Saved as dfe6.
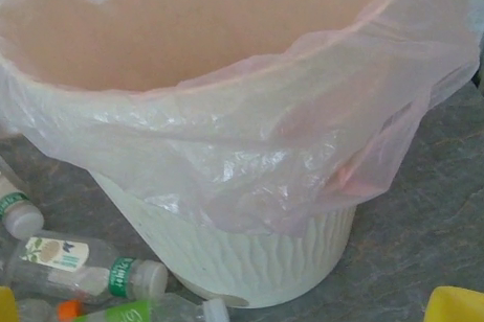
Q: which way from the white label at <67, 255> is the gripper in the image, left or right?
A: right
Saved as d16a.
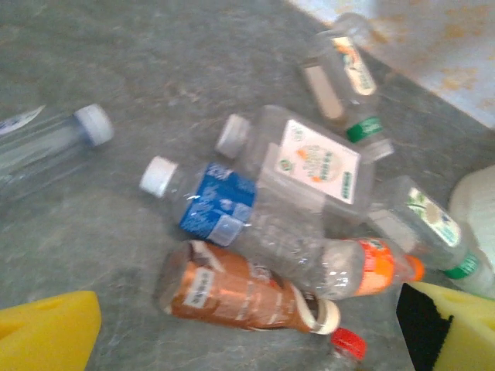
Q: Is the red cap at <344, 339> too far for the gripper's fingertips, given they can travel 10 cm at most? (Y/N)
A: Y
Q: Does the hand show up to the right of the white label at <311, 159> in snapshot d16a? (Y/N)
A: N
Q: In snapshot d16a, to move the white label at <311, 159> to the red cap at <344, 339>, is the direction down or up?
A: down
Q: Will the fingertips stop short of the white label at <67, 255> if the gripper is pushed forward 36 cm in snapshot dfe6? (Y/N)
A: N
